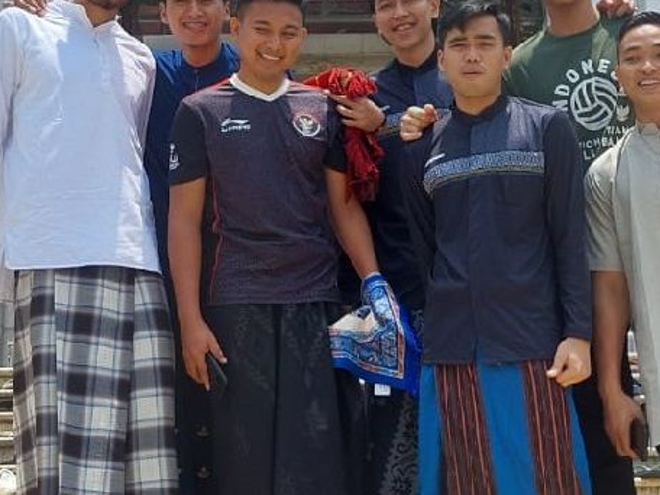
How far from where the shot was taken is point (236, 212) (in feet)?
12.3

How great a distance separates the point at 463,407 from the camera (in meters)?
3.52

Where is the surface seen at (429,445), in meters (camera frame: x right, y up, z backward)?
(0.25, -0.50, -3.55)

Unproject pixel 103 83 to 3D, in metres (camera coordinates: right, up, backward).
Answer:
(-0.65, 0.47, -3.96)

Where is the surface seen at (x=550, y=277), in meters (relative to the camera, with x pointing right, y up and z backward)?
(0.57, -0.08, -3.59)

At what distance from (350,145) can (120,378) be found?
885 mm

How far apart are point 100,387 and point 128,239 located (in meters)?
0.41

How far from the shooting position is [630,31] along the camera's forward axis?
3717 millimetres

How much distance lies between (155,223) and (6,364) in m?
5.18

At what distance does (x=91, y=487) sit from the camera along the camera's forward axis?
360cm

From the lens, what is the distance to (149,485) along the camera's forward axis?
11.9ft

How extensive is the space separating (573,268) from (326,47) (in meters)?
6.37

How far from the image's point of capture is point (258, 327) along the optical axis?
146 inches

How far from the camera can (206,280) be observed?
12.6 ft

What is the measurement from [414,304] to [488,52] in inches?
28.8

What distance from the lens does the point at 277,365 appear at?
145 inches

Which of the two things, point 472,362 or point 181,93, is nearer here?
point 472,362

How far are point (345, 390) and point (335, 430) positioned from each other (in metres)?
0.16

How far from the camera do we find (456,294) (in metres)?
3.57
